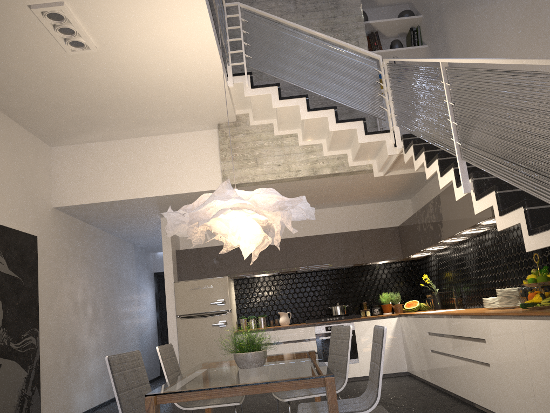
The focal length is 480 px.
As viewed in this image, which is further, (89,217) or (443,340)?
(89,217)

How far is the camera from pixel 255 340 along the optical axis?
11.0ft

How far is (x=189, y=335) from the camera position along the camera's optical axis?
6923mm

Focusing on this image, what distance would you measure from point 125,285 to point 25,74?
15.9 feet

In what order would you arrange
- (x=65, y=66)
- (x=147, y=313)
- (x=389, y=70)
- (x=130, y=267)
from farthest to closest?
(x=147, y=313) > (x=130, y=267) > (x=389, y=70) > (x=65, y=66)

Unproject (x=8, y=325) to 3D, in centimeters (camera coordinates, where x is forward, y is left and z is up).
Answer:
(482, 272, -121)

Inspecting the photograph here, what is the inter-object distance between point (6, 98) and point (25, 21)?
142 centimetres

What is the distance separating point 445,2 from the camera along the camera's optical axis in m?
5.83

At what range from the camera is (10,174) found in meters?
5.30

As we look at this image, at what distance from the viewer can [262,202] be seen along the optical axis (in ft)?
10.8

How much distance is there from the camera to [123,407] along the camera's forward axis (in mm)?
2777

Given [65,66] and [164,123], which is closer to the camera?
[65,66]

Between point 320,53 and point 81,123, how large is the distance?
2931 millimetres

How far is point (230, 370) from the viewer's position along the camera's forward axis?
325 centimetres

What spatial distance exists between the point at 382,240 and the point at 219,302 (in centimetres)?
273

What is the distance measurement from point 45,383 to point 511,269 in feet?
17.2

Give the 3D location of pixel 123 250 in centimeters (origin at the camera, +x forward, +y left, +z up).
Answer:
(880, 279, -81)

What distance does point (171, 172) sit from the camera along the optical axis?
6.26 metres

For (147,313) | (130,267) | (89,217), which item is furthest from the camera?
(147,313)

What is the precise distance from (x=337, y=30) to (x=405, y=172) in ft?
6.95

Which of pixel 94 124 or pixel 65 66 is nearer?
pixel 65 66

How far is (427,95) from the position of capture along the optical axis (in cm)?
393

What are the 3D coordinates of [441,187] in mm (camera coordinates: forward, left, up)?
(3951, -1369, 156)
